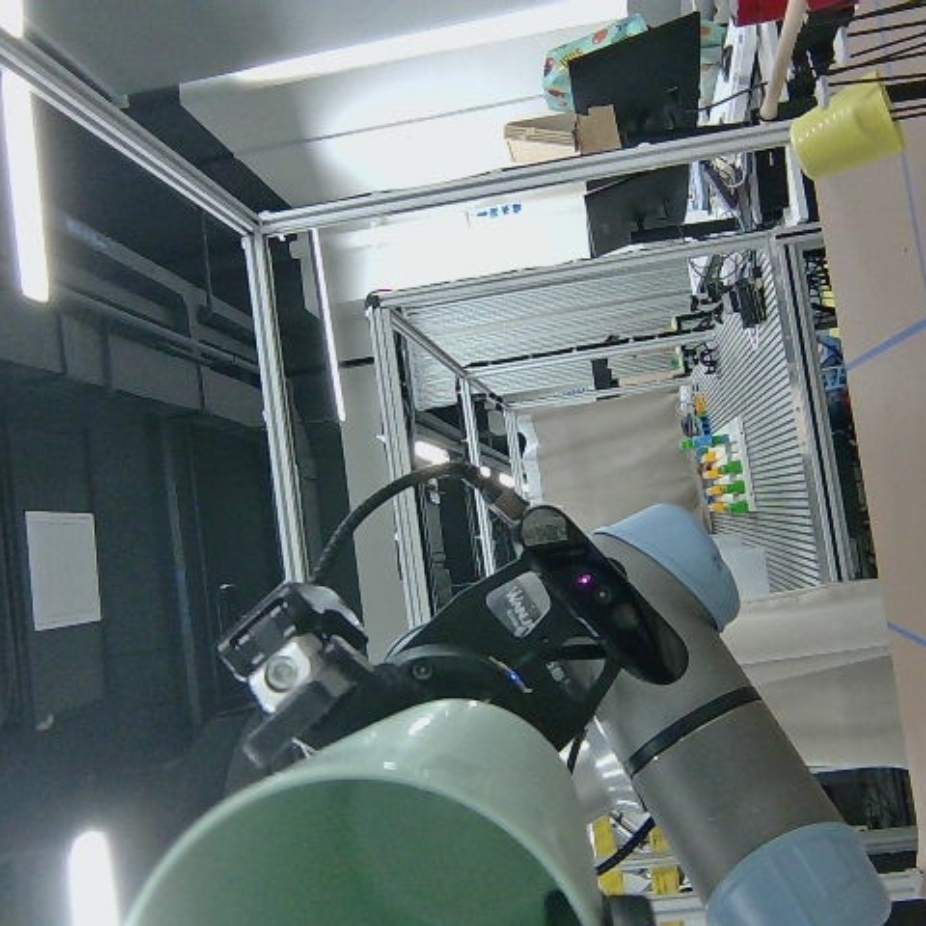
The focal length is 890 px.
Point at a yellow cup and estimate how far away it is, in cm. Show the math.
Pixel: (842, 136)
Edges: (833, 99), (855, 165)
Size in the image = sqrt((855 - 833)^2 + (165 - 99)^2) = 70 px
True size: about 6.0 cm
Depth = focal length * true size / size in the image = 890 * 6.0 / 70 = 76.3 cm
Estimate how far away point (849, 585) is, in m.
1.896
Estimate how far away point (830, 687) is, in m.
1.888
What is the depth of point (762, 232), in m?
2.052
